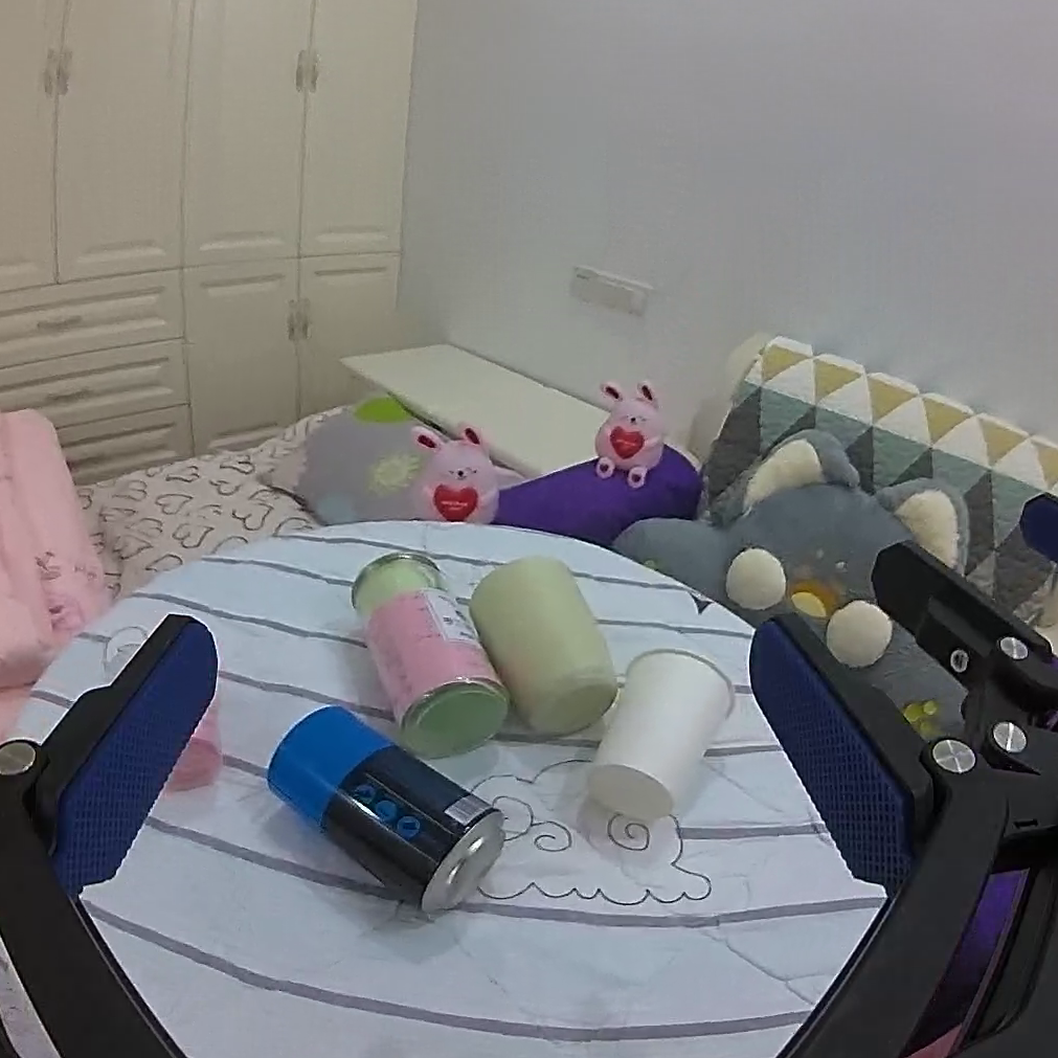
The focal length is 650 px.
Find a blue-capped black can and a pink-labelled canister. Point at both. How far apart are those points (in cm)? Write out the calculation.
Blue-capped black can: at (397, 814), depth ~ 25.3 cm
Pink-labelled canister: at (449, 701), depth ~ 33.5 cm
Offset across the image ~ 3.1 cm
Depth offset = 33.5 - 25.3 = 8.2 cm
Straight-line distance = sqrt(offset across the image**2 + depth offset**2) = sqrt(3.1**2 + 8.2**2) = 8.8 cm
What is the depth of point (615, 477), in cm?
102.1
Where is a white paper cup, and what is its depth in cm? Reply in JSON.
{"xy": [676, 701], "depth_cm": 32.8}
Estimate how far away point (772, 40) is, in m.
1.03
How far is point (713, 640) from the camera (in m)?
0.46
